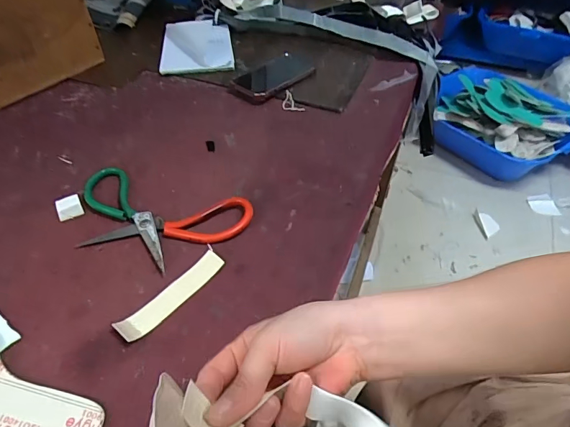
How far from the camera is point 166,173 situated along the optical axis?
0.541 metres

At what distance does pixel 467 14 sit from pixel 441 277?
1.465 metres

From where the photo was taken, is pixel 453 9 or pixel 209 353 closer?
pixel 209 353

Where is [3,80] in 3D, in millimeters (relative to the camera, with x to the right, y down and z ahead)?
(-430, -204, 623)

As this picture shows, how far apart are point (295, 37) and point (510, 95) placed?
113.4 centimetres

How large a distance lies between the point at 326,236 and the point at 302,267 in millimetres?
51

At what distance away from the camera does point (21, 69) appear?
0.623m

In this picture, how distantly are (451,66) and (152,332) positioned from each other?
2160 millimetres

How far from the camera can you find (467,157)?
1.521m

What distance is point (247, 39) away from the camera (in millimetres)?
805

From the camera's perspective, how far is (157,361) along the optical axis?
0.364 meters

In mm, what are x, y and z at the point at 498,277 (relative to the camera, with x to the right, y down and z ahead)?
(154, 46, 294)

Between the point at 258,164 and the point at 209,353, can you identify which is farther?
the point at 258,164

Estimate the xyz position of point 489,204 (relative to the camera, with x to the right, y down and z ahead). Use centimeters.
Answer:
(72.7, -3.2, 144.8)

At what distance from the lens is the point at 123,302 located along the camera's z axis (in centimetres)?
40.7

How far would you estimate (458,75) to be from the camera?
1717 mm

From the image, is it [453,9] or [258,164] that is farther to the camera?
[453,9]

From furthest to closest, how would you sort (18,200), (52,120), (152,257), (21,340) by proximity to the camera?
(52,120) → (18,200) → (152,257) → (21,340)

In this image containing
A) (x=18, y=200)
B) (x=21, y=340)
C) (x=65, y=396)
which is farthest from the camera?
(x=18, y=200)

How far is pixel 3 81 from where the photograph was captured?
62.5 cm

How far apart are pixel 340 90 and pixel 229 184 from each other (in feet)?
0.954

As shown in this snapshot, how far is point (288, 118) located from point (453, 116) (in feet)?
3.747

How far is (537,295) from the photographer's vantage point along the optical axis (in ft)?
0.905
